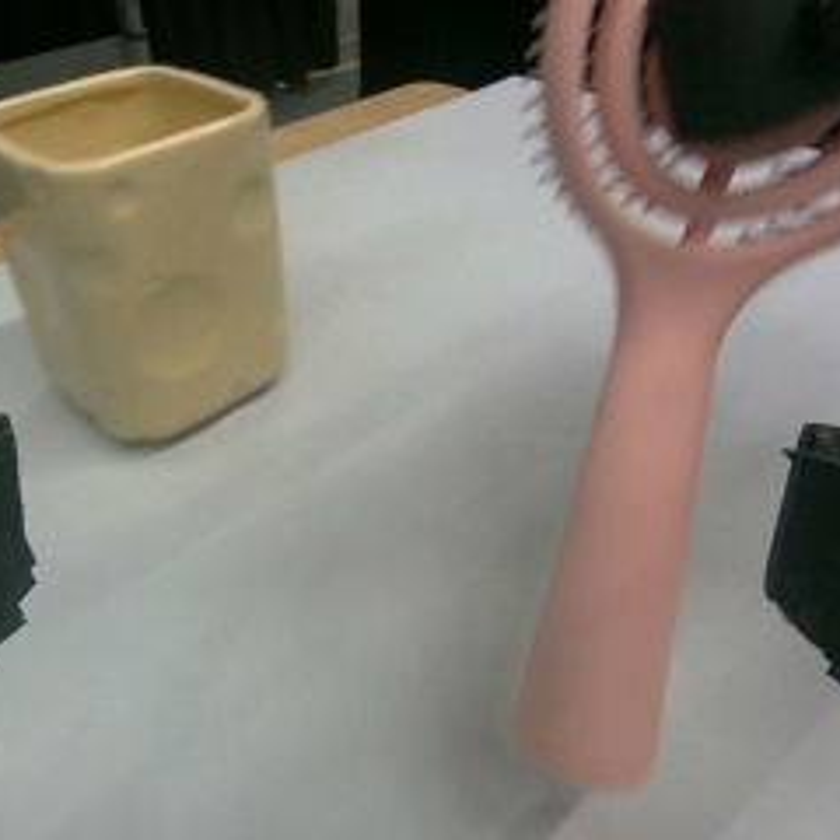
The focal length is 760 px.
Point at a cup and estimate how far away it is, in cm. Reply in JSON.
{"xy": [120, 159], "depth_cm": 22.0}
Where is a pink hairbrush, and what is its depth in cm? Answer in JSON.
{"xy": [715, 211], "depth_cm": 13.1}
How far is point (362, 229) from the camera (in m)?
0.420
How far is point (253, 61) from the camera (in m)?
1.764
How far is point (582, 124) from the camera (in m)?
0.127
